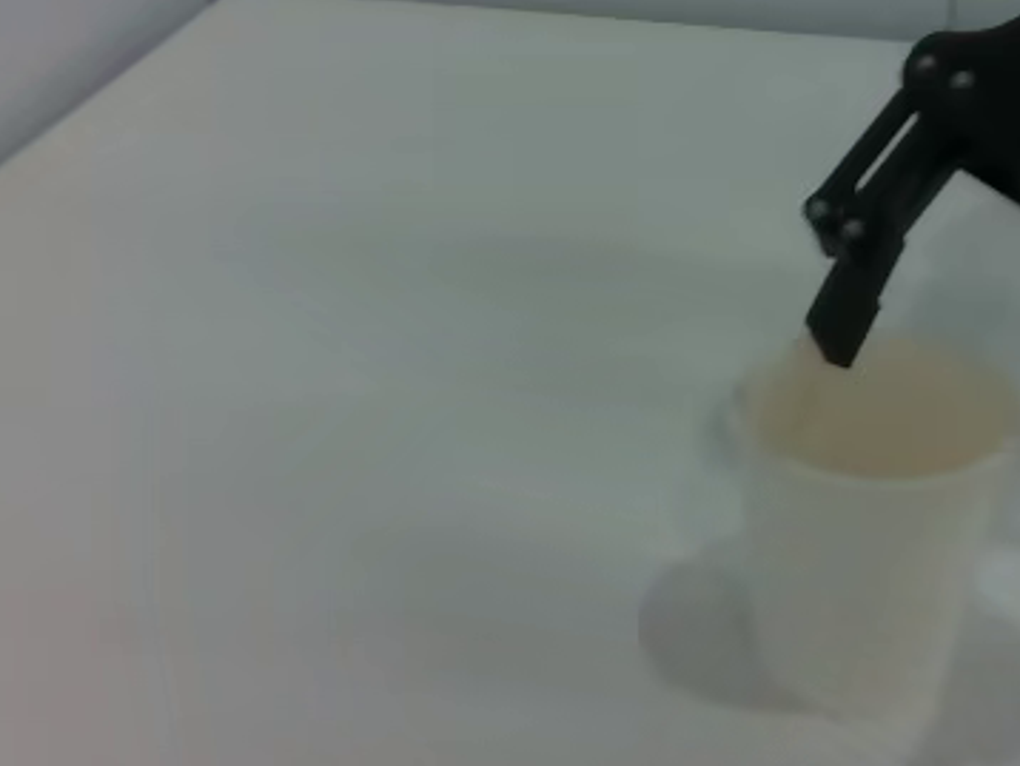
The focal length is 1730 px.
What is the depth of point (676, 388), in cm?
57.3
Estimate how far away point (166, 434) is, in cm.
54.3
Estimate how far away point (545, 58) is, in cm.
81.7
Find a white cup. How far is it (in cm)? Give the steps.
Location: (850, 573)
Edge pixels: (880, 337), (880, 716)
Size in pixels = 716 - 337 = 379 px
Physical size ~ 9.7 cm
Depth = focal length * physical size / size in pixels = 1730 * 9.7 / 379 = 44.3 cm
